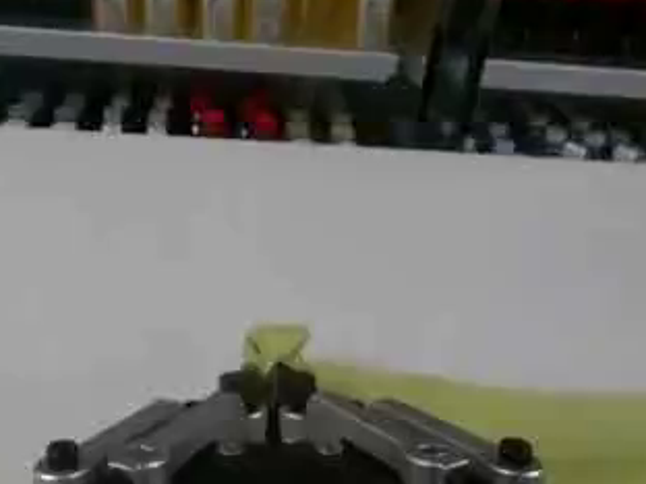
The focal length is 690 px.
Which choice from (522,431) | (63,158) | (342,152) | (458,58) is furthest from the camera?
(458,58)

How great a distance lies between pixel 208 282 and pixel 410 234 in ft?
0.413

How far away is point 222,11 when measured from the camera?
92.0 cm

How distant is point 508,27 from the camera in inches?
39.73

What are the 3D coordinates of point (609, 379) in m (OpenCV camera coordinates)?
(0.118, 0.057, 0.307)

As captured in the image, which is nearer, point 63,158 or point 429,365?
point 429,365

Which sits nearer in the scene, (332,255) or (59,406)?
(59,406)

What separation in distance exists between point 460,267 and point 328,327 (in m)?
0.095

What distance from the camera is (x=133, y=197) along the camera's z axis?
379 mm

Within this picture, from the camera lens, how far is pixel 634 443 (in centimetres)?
27.5

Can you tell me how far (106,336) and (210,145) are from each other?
205 millimetres

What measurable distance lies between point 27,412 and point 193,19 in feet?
2.611

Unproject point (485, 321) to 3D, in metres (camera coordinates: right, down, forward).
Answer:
(0.073, 0.036, 0.330)

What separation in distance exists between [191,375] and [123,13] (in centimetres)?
76.2

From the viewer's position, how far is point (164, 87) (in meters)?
1.127

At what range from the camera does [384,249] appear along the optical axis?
0.373 m

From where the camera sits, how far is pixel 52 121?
101.5cm

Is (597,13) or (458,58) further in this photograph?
(597,13)

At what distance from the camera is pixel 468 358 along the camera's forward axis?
0.304 m

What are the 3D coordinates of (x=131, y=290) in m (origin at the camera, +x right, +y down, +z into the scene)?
(-0.088, 0.022, 0.305)

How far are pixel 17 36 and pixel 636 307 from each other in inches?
32.19

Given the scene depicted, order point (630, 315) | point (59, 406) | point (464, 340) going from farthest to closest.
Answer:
point (630, 315), point (464, 340), point (59, 406)

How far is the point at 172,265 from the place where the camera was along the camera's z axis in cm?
32.9
